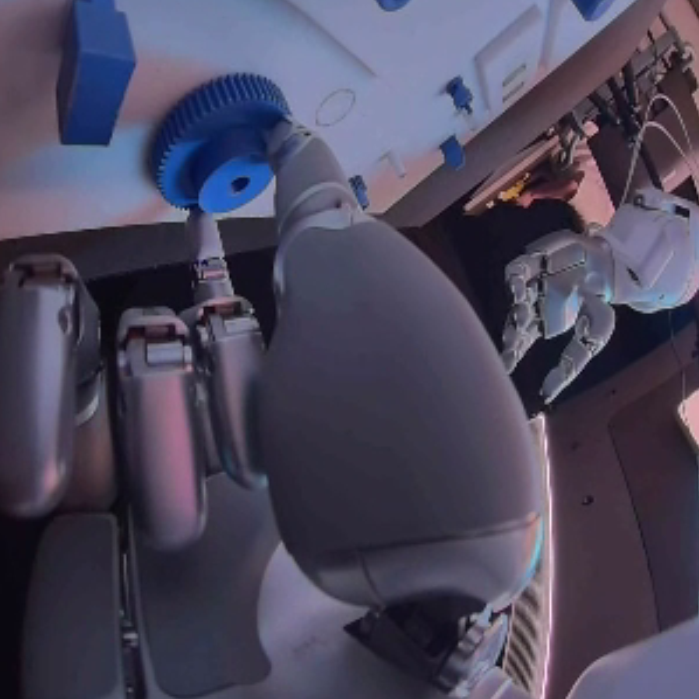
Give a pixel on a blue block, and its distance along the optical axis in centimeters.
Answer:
(92, 66), 3.5 centimeters

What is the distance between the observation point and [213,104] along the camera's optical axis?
0.085 m

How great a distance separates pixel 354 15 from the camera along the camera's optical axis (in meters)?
0.079

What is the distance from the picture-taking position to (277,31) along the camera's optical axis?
3.19 inches

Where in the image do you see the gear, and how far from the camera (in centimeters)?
(220, 143), 9.7 centimeters

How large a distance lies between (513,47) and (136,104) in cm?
22.2

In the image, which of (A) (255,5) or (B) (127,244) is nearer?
(A) (255,5)

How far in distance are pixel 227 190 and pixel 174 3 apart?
67mm

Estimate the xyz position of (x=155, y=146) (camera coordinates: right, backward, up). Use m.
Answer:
(-0.073, -0.092, 0.061)

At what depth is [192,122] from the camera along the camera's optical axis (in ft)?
0.278

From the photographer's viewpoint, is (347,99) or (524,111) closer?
(347,99)

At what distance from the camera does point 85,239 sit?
11.6cm

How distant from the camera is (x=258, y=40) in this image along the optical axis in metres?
0.080

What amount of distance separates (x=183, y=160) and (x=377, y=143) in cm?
15.1

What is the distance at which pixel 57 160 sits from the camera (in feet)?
0.225

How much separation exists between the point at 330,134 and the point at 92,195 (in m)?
0.128

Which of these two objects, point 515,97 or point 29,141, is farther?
point 515,97

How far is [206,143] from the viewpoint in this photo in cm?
9.6

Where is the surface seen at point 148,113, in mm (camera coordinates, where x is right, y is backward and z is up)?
(-68, -79, 64)
